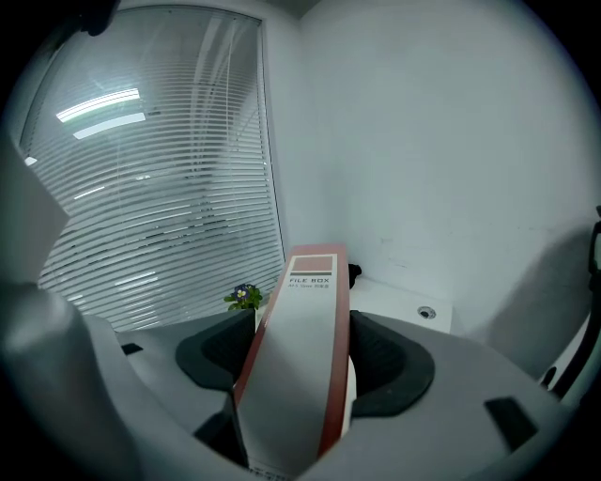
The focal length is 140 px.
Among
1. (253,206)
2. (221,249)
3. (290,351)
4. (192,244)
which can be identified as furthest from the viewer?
(253,206)

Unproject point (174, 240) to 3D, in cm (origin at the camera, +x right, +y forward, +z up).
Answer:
(-41.7, 37.4, -0.3)

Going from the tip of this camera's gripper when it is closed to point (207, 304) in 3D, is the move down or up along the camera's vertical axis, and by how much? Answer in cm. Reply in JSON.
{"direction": "down", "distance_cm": 18.7}

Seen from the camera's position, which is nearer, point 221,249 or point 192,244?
point 192,244

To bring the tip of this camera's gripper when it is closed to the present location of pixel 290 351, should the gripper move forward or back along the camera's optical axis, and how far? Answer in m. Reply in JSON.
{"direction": "back", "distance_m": 0.042}

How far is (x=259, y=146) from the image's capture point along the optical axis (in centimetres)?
53.8

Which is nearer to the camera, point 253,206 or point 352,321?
point 352,321

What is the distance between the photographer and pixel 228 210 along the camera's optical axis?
1.601 feet

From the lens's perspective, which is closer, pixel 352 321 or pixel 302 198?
pixel 352 321

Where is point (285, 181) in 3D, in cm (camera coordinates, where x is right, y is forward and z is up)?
(-6.5, 56.5, 24.3)

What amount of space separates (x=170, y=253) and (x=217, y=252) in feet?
0.531

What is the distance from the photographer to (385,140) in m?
0.421

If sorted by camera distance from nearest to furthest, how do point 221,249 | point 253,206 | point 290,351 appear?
point 290,351 → point 221,249 → point 253,206

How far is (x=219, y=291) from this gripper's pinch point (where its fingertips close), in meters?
0.498

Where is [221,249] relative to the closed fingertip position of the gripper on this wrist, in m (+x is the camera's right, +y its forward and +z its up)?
(-0.287, 0.373, 0.019)

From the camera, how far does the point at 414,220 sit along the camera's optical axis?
42.8 cm

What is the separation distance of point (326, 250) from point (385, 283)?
23.92 inches

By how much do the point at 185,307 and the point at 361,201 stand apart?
806 millimetres

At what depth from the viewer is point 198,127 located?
36.3 cm

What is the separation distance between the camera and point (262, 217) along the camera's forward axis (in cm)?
58.0

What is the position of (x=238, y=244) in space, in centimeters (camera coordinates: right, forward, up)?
(-24.2, 52.3, -1.8)

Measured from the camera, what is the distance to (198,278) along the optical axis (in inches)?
16.89

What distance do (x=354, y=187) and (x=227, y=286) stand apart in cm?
66.4

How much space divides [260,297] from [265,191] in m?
0.426

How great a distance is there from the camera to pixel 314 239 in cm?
69.7

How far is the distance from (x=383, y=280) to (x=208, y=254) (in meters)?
0.722

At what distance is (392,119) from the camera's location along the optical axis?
37.3 centimetres
